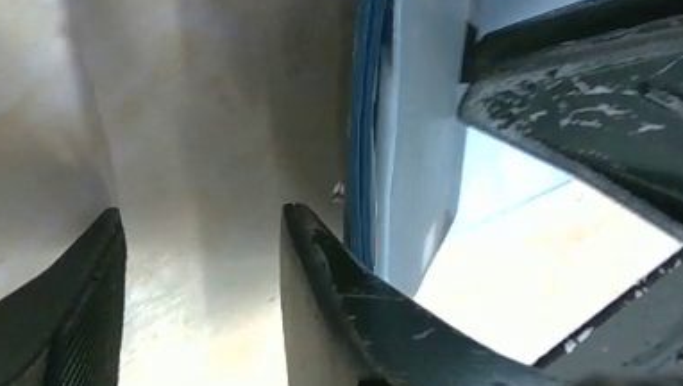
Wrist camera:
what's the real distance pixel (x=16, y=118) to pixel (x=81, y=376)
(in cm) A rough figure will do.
I'd say 6 centimetres.
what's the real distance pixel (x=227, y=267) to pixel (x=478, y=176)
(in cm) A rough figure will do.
I'd say 9 centimetres.
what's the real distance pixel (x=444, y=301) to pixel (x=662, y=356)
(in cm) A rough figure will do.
I'd say 20 centimetres.
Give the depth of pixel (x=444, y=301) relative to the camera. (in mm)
Pixel (x=444, y=301) sits about 253 millimetres away.
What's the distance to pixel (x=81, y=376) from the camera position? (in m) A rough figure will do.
Looks like 0.09 metres.
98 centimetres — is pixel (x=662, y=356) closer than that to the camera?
yep
